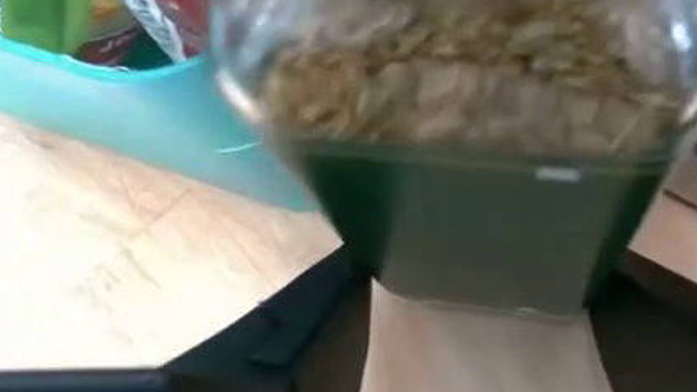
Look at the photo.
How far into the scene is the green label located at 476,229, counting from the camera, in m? 0.068 metres.
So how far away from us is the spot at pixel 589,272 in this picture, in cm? 7.6 centimetres.
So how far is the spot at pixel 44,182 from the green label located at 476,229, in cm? 12.2 centimetres.
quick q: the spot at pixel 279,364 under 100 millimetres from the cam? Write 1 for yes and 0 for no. 1
